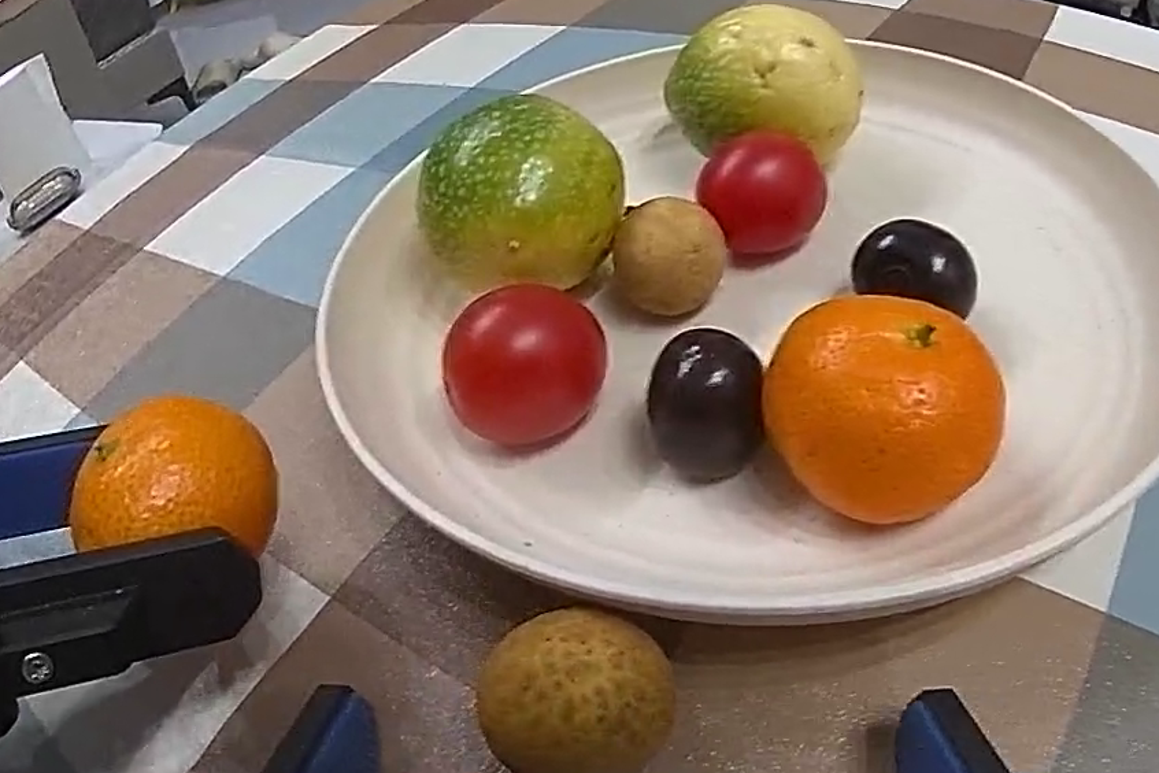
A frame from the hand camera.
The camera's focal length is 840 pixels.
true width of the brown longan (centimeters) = 2.6
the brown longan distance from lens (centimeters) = 18.2
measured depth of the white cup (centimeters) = 55.5
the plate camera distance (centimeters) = 18.7
